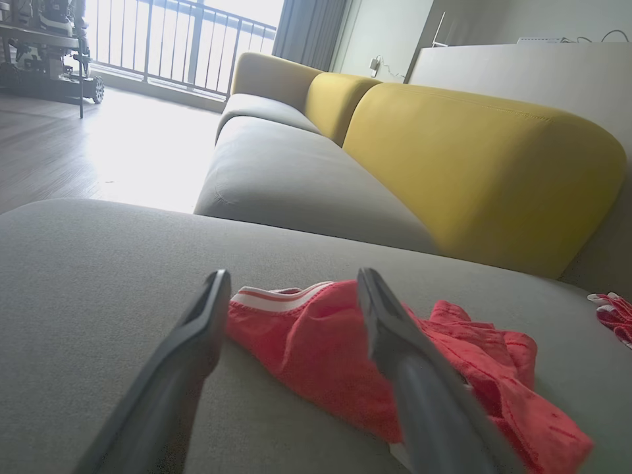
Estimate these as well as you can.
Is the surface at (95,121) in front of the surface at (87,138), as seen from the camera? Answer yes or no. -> No
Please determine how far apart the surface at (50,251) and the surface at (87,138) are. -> Roughly 1.81 m in a straight line.
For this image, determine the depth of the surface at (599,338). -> 0.46 m.
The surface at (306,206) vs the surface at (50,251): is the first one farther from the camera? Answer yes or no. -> Yes
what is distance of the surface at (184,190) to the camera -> Looks like 1.46 m.
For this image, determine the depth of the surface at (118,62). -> Estimated at 3.28 m.
